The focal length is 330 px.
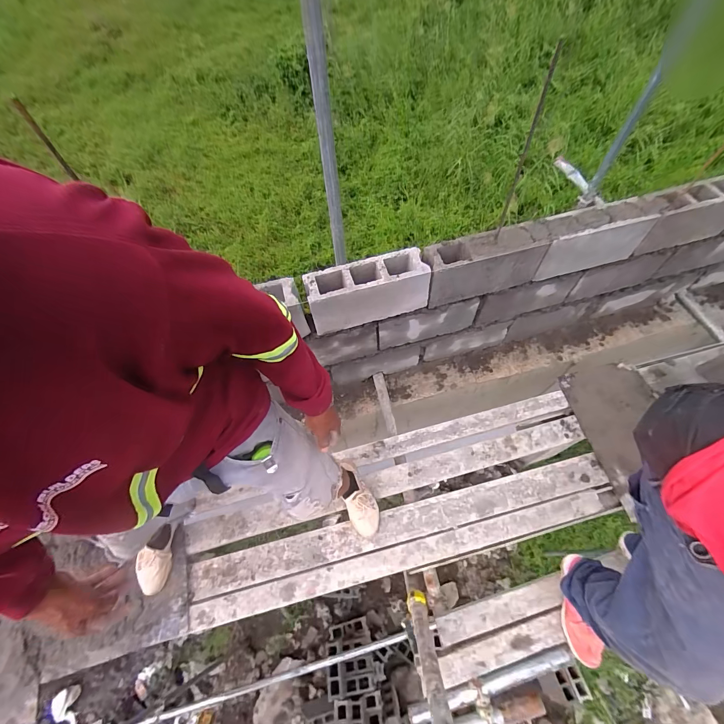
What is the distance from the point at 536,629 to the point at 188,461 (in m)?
1.336

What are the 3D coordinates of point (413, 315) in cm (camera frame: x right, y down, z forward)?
(20.1, -18.3, 131.3)

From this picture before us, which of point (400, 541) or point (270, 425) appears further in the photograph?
point (400, 541)

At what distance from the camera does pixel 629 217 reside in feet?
4.073

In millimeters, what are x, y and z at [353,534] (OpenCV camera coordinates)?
(-34, 669, 1298)

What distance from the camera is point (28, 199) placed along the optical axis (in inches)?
5.78

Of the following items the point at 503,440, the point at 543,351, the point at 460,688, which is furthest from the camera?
the point at 543,351

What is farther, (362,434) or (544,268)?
(362,434)

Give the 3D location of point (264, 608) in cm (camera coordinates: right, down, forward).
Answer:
(-34.4, 87.2, 118.6)

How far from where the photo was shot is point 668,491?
617 mm

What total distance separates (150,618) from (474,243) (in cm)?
174.5

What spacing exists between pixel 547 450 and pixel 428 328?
28.66 inches

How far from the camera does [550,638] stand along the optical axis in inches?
44.92

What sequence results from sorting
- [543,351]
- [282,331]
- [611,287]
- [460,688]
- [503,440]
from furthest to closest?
1. [543,351]
2. [611,287]
3. [503,440]
4. [460,688]
5. [282,331]

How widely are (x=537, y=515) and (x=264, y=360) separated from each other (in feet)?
4.394

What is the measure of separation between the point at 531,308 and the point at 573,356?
46.8 cm

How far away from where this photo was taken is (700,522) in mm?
582

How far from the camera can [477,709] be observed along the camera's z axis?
3.472ft

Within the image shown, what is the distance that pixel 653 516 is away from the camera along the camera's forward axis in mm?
683

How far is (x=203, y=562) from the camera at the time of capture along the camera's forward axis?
4.135 ft

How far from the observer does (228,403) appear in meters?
0.498

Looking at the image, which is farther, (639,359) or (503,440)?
(639,359)

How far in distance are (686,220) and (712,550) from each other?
1.323 metres
